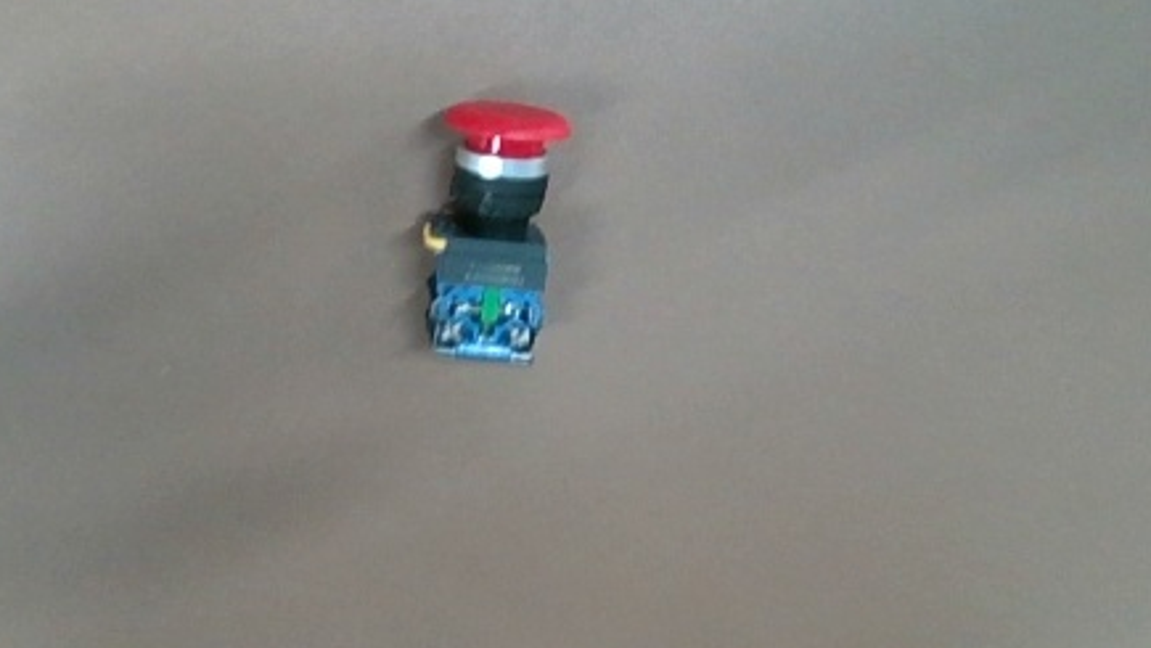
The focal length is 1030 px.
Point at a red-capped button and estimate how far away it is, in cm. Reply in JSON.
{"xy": [504, 128], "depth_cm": 31.3}
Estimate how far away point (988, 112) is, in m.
0.344
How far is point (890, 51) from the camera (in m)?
0.335
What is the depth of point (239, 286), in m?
0.350
